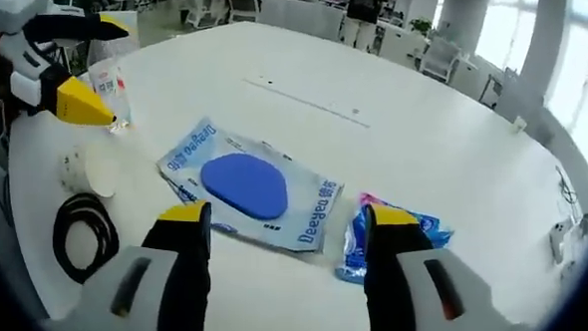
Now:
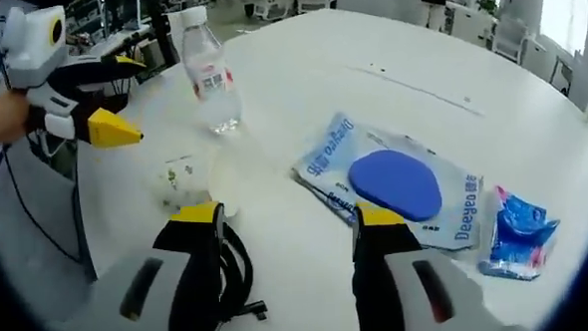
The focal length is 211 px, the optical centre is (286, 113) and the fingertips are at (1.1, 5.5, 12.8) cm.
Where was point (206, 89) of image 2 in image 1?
[101, 92]
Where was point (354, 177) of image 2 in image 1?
[204, 175]
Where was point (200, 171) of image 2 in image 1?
[83, 158]
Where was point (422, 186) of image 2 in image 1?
[268, 188]
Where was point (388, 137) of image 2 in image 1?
[246, 142]
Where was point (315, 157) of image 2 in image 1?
[175, 155]
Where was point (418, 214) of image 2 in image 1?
[260, 213]
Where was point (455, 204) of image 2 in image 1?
[304, 208]
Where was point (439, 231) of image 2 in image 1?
[279, 231]
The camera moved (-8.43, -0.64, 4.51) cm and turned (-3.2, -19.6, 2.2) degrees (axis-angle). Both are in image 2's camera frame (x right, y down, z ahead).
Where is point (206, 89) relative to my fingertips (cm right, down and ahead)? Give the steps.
Same point in image 1: (101, 92)
Lens distortion: too large to triangulate
Depth ≈ 24.7 cm
Right of the camera ≈ -9.8 cm
Down from the camera ≈ -3.1 cm
Offset = (right, down, depth) − fingertips = (-9.8, -3.1, 24.7) − (1.1, 5.5, 12.8) = (-10.9, -8.6, 11.9) cm
Between the fingers? no
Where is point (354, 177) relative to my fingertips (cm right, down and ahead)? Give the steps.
Same point in image 1: (204, 175)
Lens distortion: too large to triangulate
Depth ≈ 20.7 cm
Right of the camera ≈ 7.2 cm
Down from the camera ≈ 6.8 cm
Offset = (right, down, depth) − fingertips = (7.2, 6.8, 20.7) − (1.1, 5.5, 12.8) = (6.1, 1.3, 7.9) cm
Between the fingers? no
